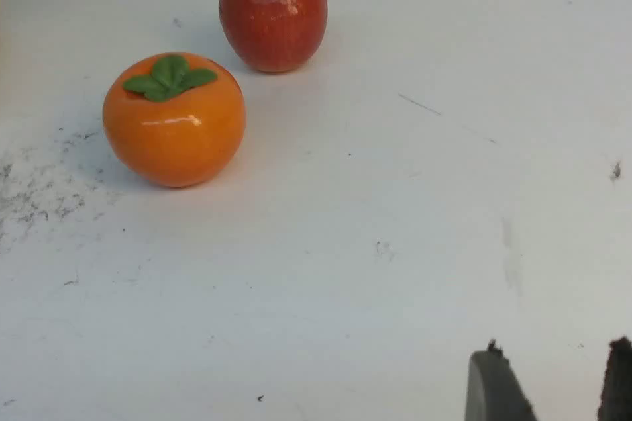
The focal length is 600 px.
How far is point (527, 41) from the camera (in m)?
0.495
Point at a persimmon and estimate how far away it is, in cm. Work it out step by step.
Pixel: (173, 110)
Edge pixels: (115, 80), (234, 153)
Size in pixels = sqrt((234 - 115)^2 + (153 - 80)^2) = 140 px
Actual size ≈ 8.0 cm
Distance = focal length * actual size / size in pixels = 600 * 8.0 / 140 = 34.3 cm
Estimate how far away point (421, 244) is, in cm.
32.5
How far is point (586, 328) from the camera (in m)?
0.278
